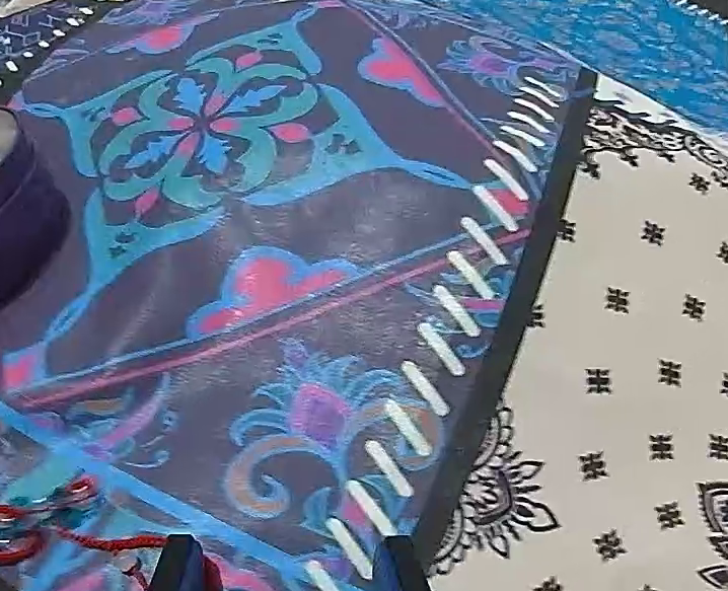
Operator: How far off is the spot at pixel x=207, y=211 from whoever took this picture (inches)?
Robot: 6.5
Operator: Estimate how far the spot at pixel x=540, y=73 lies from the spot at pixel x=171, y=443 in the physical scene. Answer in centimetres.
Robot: 17.1
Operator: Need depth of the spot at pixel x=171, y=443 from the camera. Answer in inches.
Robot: 5.2
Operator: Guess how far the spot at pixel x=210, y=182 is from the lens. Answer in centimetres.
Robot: 16.9
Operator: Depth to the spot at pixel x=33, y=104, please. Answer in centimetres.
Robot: 20.4
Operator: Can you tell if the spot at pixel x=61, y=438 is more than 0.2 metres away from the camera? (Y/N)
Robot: N.
